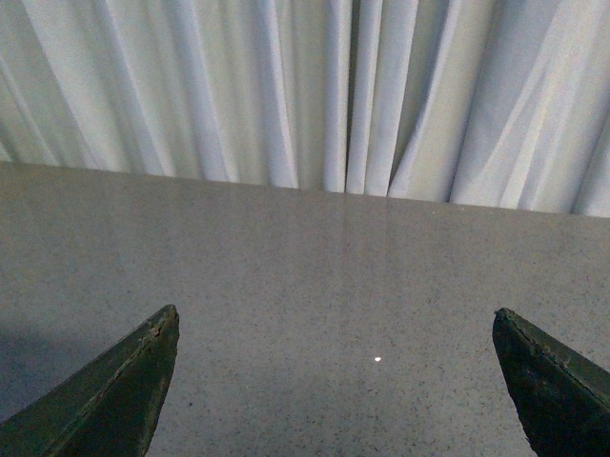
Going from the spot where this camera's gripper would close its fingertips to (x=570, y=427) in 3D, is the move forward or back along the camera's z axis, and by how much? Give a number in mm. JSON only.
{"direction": "back", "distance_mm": 27}

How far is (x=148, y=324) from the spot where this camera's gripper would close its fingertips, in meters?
0.046

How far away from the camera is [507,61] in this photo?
1.589 feet

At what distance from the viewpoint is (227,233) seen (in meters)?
0.579

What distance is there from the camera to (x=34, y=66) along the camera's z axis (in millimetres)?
707

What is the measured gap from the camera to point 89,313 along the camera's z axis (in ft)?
1.434

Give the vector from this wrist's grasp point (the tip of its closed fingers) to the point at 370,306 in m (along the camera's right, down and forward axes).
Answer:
(0.067, 0.062, 0.337)

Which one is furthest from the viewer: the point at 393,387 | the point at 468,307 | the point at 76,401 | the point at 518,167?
the point at 518,167

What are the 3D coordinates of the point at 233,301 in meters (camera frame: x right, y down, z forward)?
(-0.086, 0.081, 0.449)

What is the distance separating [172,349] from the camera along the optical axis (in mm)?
95

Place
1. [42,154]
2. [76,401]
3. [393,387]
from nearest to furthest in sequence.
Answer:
[76,401] < [393,387] < [42,154]

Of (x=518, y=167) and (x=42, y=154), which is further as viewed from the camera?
(x=42, y=154)

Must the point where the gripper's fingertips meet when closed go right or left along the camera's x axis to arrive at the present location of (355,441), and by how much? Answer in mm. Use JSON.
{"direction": "right", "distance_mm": 33}

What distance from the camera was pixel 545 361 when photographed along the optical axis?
79 millimetres

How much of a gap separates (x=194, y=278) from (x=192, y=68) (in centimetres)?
36.6

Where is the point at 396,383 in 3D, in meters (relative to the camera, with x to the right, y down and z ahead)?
(0.084, 0.139, 0.349)

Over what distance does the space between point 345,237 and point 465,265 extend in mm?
168

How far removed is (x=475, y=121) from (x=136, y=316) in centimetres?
52.5

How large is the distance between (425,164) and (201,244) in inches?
14.91

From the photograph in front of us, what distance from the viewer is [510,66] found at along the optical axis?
484 millimetres

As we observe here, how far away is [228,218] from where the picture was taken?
620 mm

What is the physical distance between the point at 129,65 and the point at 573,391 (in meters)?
0.745

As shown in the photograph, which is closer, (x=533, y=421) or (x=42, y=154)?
(x=533, y=421)

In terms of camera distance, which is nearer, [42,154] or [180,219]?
[180,219]

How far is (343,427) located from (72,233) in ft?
1.660

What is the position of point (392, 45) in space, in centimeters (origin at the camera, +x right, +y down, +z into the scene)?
(11.9, -25.7, 51.6)

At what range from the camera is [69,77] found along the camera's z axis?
0.687 metres
